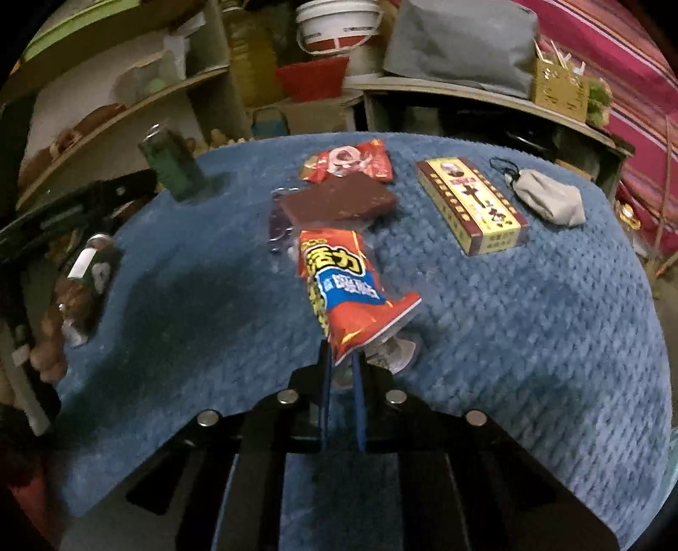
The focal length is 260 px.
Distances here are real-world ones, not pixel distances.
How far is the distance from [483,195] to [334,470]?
0.224 meters

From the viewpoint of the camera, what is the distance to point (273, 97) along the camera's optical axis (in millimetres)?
736

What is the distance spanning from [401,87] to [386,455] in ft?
2.355

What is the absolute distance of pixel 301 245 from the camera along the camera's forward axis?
15.5cm

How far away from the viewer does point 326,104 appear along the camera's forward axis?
0.549m

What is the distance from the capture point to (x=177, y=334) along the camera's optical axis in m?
0.171

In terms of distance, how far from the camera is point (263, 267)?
0.667ft

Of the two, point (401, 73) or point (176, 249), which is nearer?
point (176, 249)

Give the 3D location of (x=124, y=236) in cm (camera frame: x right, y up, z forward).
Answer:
(-34.1, 6.6, 30.5)

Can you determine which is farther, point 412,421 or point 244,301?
point 244,301

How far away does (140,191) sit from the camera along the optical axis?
0.127 meters

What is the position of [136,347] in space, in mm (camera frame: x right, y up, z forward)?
(-173, -59, 166)

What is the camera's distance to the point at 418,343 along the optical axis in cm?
14.1

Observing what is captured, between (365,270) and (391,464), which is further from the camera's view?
(365,270)

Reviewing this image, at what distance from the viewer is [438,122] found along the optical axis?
0.635 m

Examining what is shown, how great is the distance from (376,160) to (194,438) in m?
0.273

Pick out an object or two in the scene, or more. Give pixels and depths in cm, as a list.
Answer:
- blanket (530, 331): 12.8 cm
- wrapper (343, 288): 12.2 cm

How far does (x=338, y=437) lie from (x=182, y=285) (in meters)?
0.186
